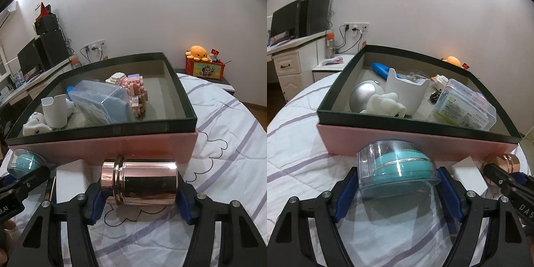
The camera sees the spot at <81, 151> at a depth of twelve centimetres.
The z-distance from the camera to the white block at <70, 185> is eleven centimetres.
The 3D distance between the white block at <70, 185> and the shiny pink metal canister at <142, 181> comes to seven centimetres.
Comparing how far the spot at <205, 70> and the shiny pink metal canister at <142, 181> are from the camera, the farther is the spot at <205, 70>.
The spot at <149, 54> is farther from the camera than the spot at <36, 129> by nine centimetres.
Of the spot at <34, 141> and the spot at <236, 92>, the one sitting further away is the spot at <236, 92>.
